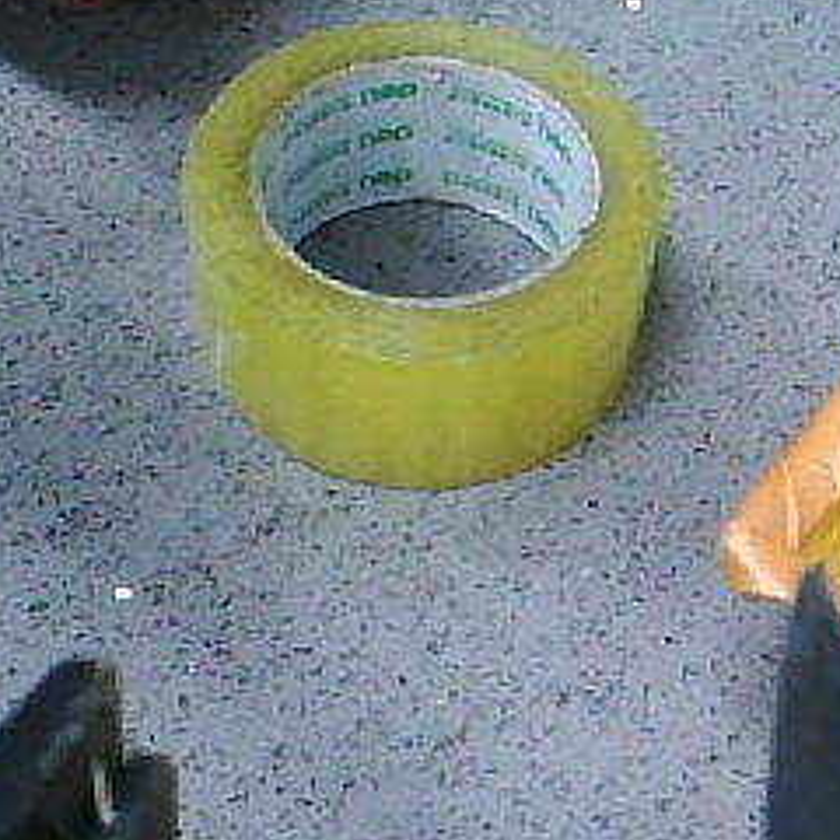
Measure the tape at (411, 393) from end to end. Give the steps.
Actual span ≈ 11.7 cm
Endpoints: (423, 26), (423, 488)
Span in pixels = 488 - 26 = 462 px
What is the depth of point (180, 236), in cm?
44.8
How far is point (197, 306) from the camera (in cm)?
43.2
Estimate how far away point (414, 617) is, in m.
0.38
